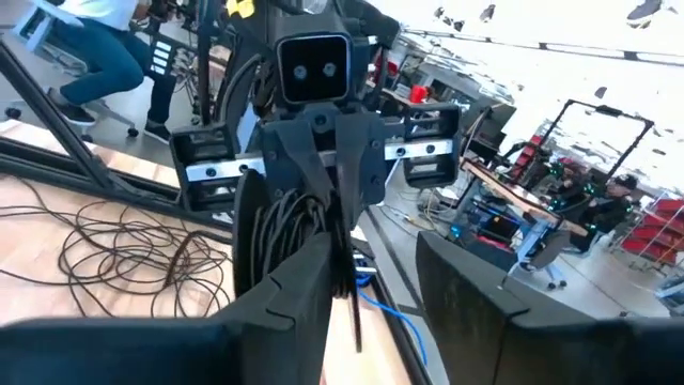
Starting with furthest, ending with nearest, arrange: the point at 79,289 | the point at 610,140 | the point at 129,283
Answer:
1. the point at 610,140
2. the point at 129,283
3. the point at 79,289

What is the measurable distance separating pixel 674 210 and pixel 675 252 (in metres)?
0.52

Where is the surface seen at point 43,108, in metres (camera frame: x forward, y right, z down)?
(0.488, -0.424, -0.116)

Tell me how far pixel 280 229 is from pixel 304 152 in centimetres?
7.9

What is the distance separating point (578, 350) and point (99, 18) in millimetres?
2386

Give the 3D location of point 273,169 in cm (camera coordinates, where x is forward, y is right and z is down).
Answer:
(20.5, -4.0, -1.2)

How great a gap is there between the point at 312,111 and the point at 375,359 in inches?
17.02

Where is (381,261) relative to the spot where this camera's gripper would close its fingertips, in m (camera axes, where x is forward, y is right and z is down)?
(2.414, 0.286, 0.503)

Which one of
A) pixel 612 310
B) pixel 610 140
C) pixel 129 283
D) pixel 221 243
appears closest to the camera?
pixel 129 283

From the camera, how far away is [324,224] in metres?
0.13

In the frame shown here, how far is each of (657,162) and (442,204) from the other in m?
2.37

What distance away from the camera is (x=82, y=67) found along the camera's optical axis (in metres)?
1.94

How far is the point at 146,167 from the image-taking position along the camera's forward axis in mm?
703

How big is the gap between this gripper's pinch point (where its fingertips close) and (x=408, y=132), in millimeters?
136

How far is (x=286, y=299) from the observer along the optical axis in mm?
64

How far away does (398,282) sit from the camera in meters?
2.36

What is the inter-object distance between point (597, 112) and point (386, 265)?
2.46m

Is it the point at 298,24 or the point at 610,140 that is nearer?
the point at 298,24

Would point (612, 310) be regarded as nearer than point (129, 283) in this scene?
No

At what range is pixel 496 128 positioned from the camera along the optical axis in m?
3.52

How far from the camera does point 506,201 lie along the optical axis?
3352 millimetres

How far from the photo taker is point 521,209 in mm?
2906

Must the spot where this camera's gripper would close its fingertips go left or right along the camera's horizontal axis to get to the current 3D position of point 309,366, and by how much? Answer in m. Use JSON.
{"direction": "left", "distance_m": 0.018}

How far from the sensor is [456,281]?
78mm

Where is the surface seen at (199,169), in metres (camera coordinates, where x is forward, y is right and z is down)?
(0.213, -0.087, -0.013)

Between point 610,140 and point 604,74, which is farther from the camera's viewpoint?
point 604,74

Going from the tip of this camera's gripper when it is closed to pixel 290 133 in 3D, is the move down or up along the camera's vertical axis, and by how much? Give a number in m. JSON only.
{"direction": "up", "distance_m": 0.051}
